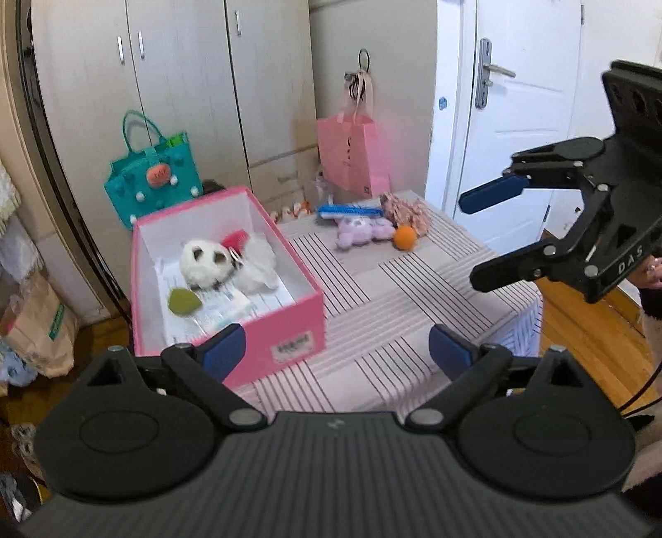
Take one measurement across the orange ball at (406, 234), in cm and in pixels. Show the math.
Real size ~ 4.4 cm
Endpoints: (400, 249), (410, 226)
Size in pixels = sqrt((410 - 400)**2 + (249 - 226)**2) = 25 px
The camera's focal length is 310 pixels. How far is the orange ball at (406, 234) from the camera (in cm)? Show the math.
Depth = focal length * real size / size in pixels = 310 * 4.4 / 25 = 54.6 cm
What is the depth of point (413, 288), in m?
0.468
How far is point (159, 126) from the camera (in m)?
0.901
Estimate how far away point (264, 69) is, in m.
1.023
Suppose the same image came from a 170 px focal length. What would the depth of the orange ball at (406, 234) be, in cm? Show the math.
Depth = focal length * real size / size in pixels = 170 * 4.4 / 25 = 29.9 cm
